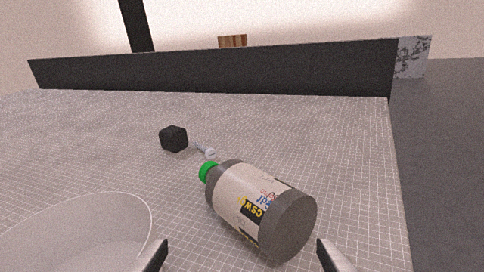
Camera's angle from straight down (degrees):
65
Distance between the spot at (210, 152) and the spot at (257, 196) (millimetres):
199
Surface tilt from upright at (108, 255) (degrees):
90
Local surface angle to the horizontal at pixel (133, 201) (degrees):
89
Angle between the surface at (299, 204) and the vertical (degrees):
0
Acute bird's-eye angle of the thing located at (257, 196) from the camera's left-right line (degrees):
50
